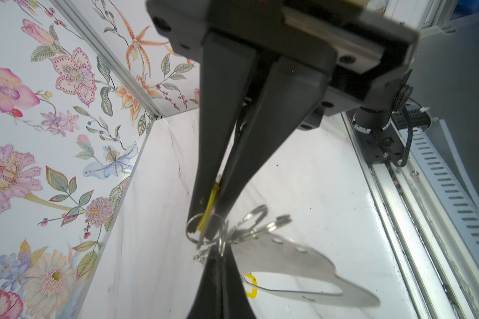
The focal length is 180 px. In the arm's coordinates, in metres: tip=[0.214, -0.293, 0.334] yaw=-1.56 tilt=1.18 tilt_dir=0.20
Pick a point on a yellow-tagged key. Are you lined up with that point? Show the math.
Yellow-tagged key: at (209, 205)
Going straight down, the gripper lands at: (218, 257)
Error right in the picture ~ 0.009 m (measured parallel to the ground, though from here the point appears left of the landing spot)
Error up in the picture ~ 0.013 m
Picture right, in the arm's axes = (cos(yaw), sin(yaw)) = (cos(-1.56), sin(-1.56)) = (0.011, -1.000)
Picture up, in the arm's axes = (-sin(yaw), cos(yaw)) = (1.000, 0.011)
Move = error right * picture right + error up * picture up = 0.009 * (0.011, -1.000) + 0.013 * (1.000, 0.011) = (0.013, -0.009) m
New position = tip + move = (0.214, -0.293) + (0.013, -0.009) = (0.227, -0.302) m
Length of the move = sqrt(0.013**2 + (-0.009)**2) = 0.016 m
Lined up (within 0.02 m)? 0.016 < 0.02, so yes
